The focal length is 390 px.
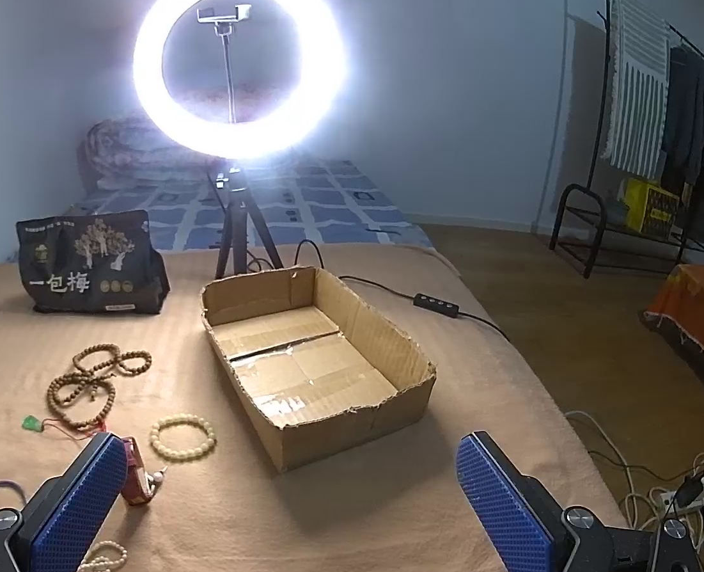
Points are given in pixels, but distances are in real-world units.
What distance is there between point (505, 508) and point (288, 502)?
0.258m

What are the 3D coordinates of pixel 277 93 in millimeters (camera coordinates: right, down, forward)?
(-83, -238, 436)

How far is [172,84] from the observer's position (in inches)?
16.49

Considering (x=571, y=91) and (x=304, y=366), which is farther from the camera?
(x=571, y=91)

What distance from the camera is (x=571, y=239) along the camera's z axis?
211.5 centimetres

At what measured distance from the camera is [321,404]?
37.9cm

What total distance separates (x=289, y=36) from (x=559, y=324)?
4.072 ft

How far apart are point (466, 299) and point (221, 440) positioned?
0.453 m

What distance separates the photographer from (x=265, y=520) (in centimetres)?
26.7

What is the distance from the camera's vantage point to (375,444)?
0.350m

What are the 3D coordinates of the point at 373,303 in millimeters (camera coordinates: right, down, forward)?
(32, 26, 585)

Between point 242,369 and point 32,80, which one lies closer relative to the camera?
point 242,369

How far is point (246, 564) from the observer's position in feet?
0.756

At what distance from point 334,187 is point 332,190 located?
1.55 inches

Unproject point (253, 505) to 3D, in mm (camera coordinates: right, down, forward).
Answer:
(-76, 178, 276)

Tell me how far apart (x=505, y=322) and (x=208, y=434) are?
1.103 metres

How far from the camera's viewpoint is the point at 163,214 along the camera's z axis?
2.952 ft

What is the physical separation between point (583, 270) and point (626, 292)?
255 millimetres

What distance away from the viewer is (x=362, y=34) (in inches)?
58.83

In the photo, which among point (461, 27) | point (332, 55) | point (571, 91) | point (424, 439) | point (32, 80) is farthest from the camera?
point (571, 91)

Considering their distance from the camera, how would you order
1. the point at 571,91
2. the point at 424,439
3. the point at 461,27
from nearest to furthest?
1. the point at 424,439
2. the point at 461,27
3. the point at 571,91

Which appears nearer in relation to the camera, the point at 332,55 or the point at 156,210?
the point at 332,55

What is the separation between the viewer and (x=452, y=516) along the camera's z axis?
0.944 ft
